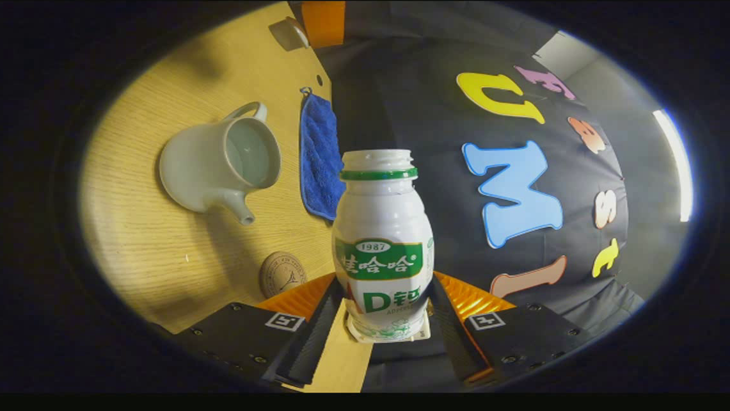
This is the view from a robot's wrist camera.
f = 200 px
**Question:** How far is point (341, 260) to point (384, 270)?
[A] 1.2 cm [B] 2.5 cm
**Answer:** B

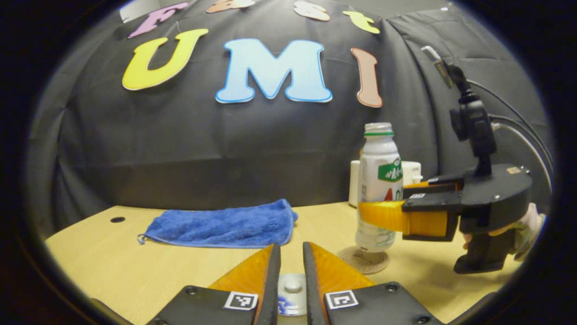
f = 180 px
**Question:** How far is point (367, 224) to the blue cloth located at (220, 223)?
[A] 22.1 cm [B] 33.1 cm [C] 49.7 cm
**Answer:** B

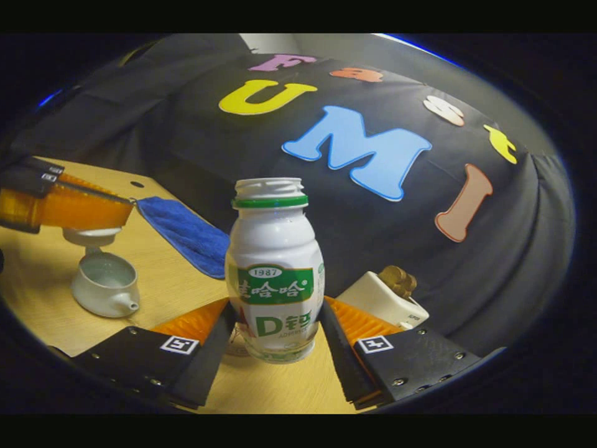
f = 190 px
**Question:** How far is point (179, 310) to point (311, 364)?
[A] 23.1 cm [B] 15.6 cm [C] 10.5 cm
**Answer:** A

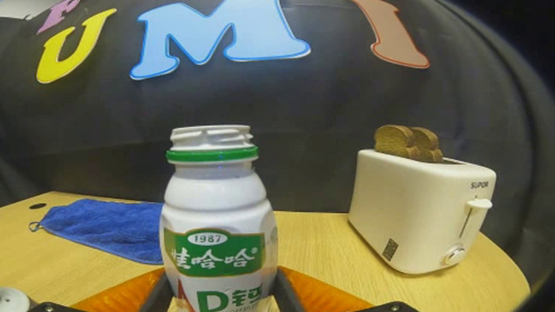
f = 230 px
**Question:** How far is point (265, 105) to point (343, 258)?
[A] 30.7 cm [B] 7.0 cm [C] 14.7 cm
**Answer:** A

